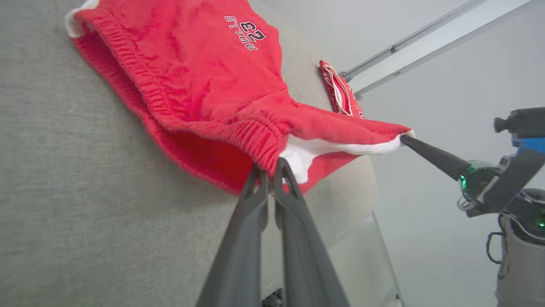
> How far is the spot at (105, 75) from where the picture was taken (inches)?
That's 6.5 inches.
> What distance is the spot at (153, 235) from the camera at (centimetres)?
16.6 centimetres or so.
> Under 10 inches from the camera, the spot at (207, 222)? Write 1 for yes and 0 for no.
1
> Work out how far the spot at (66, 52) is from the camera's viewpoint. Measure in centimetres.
The spot at (66, 52) sits about 15.3 centimetres away.
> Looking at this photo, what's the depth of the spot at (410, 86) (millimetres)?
Its depth is about 978 millimetres.
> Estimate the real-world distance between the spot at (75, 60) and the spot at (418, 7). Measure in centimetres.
About 115.5 centimetres apart.
